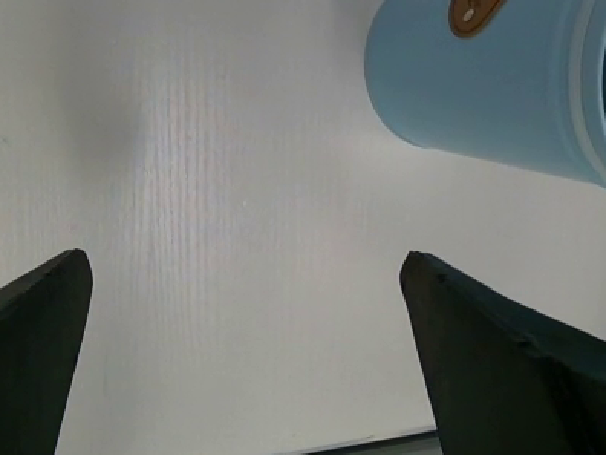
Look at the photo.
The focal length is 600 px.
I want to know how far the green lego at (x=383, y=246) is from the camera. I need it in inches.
I can't tell, because I don't see any green lego.

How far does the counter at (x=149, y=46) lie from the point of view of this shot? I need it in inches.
11.2 in.

